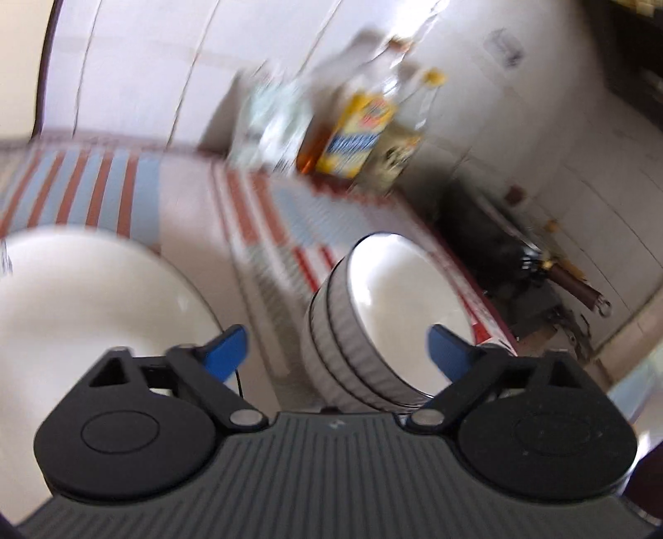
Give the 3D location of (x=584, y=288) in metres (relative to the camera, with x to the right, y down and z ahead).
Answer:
(0.423, 0.055, 0.393)

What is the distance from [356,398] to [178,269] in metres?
0.180

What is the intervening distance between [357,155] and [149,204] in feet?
0.995

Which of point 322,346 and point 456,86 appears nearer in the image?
point 322,346

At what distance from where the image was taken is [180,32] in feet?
0.870

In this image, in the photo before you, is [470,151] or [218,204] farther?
[470,151]

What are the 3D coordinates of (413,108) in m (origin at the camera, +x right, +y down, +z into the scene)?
(0.130, -0.242, 0.452)

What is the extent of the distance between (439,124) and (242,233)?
18.26 inches

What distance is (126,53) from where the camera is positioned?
24.7 centimetres

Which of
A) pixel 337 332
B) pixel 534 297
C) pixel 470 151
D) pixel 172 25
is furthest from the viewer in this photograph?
pixel 534 297

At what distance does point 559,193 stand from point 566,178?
0.067 m

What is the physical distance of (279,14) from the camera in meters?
0.300

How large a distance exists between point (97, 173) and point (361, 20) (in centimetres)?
39.6

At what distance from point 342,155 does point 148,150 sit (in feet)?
0.904

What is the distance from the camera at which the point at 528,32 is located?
0.429 m

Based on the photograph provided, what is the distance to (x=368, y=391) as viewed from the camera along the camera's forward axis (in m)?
0.154

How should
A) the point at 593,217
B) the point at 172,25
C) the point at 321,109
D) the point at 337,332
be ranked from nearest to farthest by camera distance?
the point at 337,332 → the point at 172,25 → the point at 321,109 → the point at 593,217

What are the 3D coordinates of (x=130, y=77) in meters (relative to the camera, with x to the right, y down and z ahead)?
(-0.254, -0.223, 0.275)

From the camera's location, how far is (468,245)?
544 millimetres

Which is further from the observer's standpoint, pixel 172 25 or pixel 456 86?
pixel 456 86

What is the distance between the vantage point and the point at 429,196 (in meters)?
0.726

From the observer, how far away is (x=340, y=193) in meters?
0.488

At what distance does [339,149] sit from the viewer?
43.2 centimetres
